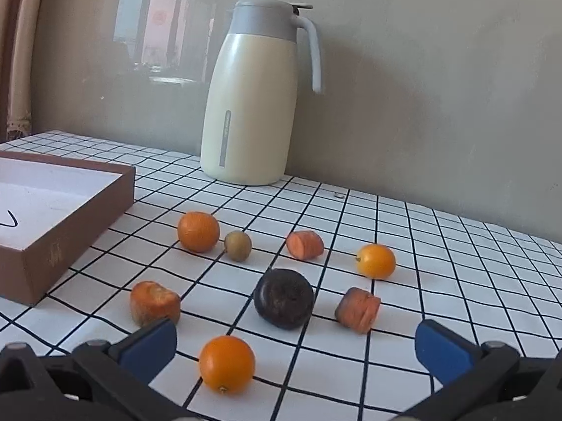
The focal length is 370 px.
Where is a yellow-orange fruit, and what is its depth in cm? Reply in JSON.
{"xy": [376, 260], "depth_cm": 32.7}
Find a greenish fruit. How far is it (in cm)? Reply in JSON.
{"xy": [237, 245], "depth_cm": 32.2}
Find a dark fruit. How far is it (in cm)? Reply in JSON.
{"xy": [283, 298], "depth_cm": 24.8}
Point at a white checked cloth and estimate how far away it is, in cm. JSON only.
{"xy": [480, 274], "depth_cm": 38.6}
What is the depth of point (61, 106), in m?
0.68
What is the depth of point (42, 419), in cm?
4.9
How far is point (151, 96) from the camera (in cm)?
63.7
